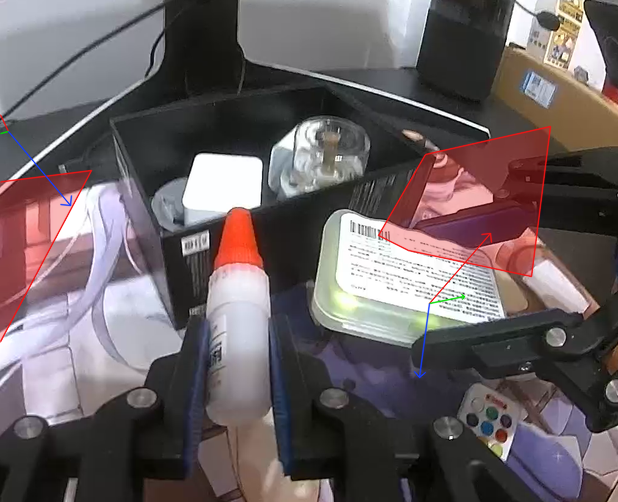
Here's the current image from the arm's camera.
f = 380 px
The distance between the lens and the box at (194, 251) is 15.6 cm.
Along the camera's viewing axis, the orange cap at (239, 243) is 13.5 cm out.
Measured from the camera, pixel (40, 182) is 25.2 cm away.
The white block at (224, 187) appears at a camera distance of 21.1 cm.
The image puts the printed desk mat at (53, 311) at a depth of 17.9 cm.
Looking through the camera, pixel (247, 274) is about 12.4 cm away.
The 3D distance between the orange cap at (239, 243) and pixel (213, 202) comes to 7.5 cm.
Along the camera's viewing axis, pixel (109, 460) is 5.4 cm out.
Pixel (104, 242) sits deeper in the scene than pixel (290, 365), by 13.0 cm.
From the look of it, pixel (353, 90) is 43.3 cm from the camera.
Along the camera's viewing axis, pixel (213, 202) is 20.1 cm out.
